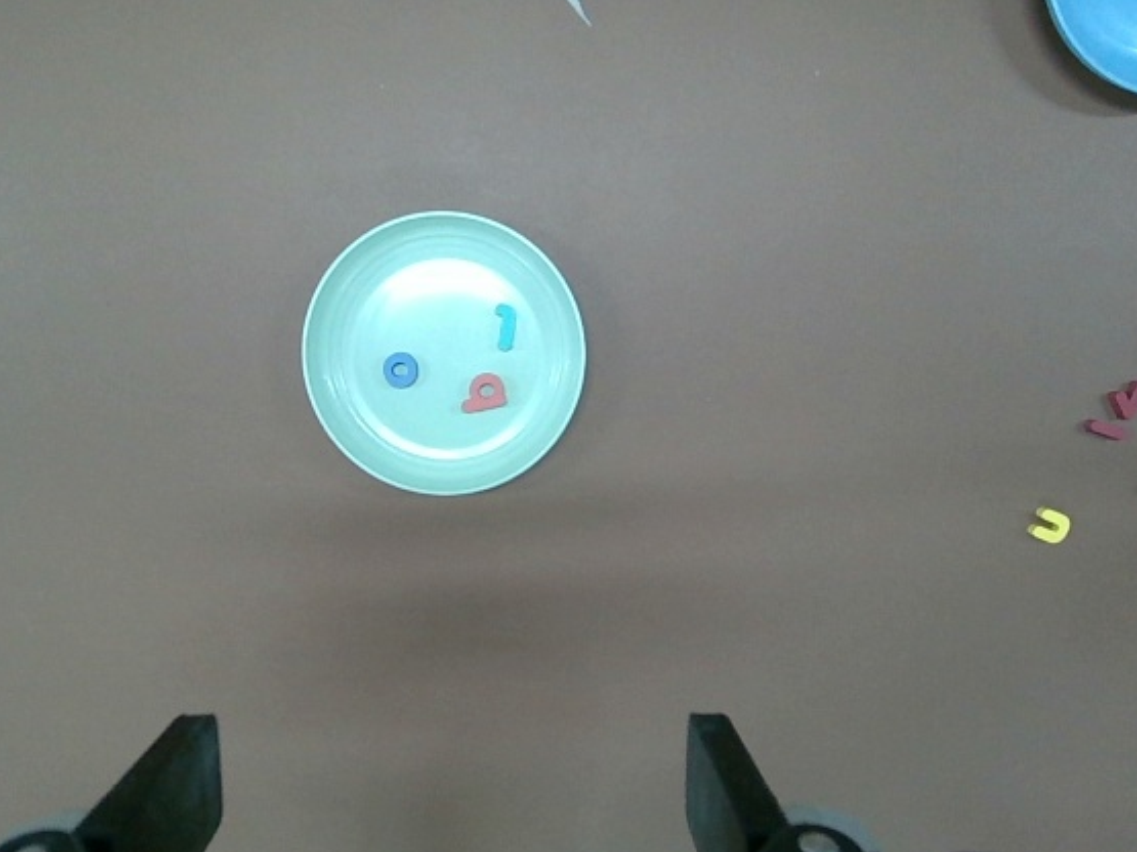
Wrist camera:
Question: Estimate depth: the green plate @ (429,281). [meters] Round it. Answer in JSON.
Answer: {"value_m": 0.57}

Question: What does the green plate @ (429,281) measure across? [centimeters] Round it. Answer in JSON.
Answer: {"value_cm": 20}

